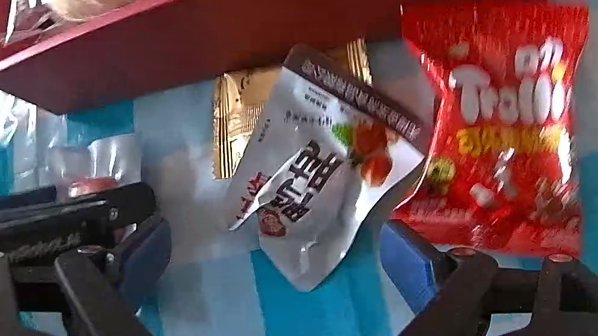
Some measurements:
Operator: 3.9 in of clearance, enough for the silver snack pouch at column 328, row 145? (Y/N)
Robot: Y.
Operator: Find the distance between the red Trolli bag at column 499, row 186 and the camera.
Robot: 13.3 cm.
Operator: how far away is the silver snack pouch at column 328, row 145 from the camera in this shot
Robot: 16.1 cm.
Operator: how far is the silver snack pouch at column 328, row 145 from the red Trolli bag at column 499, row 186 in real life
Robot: 6.2 cm.
